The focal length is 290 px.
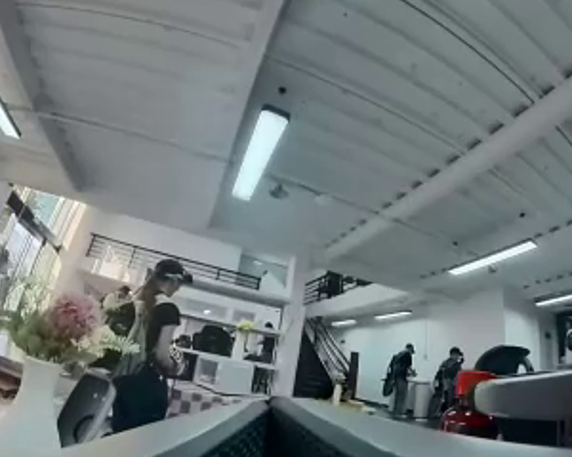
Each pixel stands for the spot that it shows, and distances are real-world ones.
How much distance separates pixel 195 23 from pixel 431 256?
165.99 inches

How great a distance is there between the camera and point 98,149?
2.97m

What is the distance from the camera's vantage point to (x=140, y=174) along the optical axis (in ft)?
11.01

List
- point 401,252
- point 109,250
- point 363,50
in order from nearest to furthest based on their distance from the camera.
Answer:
point 363,50, point 401,252, point 109,250

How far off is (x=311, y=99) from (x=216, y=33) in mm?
853

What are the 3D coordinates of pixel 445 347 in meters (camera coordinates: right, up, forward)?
(3.161, -2.300, 4.989)

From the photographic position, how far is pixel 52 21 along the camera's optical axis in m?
1.57

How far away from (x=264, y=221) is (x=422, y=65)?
9.253 feet

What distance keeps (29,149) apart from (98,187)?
1.10 metres

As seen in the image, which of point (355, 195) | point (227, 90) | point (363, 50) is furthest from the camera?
point (355, 195)

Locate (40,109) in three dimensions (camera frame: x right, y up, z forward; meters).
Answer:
(-2.415, 1.243, 2.244)

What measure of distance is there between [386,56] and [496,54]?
0.73m

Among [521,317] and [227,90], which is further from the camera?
[521,317]

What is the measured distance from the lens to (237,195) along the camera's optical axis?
281.3 cm

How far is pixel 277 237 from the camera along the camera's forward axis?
4.44 m

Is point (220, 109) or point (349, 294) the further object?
point (349, 294)

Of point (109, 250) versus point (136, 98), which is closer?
point (136, 98)

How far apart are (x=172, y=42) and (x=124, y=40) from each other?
39.1cm

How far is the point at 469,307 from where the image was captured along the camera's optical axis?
15.982ft

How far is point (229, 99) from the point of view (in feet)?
7.39

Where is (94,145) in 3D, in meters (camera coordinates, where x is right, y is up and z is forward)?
(-2.201, 0.998, 2.915)

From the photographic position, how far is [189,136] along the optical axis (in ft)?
8.82

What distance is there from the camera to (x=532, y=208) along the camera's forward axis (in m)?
2.73
